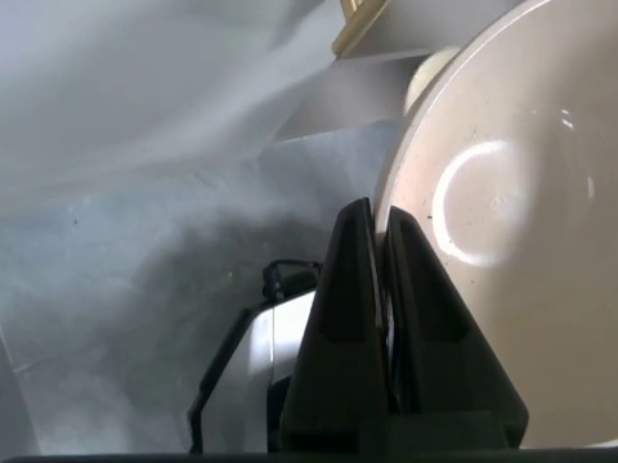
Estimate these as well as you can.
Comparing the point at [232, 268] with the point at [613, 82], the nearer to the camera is the point at [613, 82].
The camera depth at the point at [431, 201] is 15.7 centimetres.
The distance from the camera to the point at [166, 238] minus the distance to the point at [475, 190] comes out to 56.9 centimetres.
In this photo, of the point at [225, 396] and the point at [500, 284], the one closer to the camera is the point at [500, 284].
